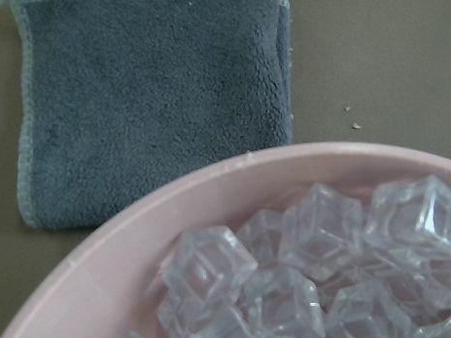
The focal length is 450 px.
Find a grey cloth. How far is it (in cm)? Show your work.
Location: (151, 95)
Edges: (22, 107), (289, 78)
Size in pixels = √((289 - 22)² + (107 - 78)²) = 269 px
Real size ≈ 12.8 cm
Depth = focal length · real size / size in pixels = 450 · 12.8 / 269 = 21.4 cm
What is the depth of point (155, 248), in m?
0.148
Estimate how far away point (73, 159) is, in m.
0.206
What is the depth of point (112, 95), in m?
0.215
